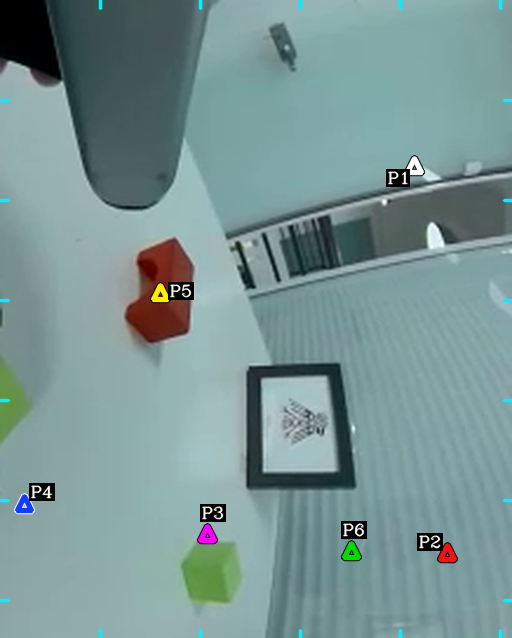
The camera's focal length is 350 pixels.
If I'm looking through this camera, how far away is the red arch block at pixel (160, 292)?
Approximately 201 mm
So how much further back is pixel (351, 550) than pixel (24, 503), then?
Approximately 320 mm
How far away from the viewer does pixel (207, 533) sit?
Approximately 230 mm
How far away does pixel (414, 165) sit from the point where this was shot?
Approximately 1772 mm
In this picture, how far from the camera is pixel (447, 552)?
Approximately 381 mm
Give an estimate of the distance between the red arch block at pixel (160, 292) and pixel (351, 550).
Approximately 431 mm
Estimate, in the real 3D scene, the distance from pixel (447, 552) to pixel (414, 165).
Approximately 1823 mm
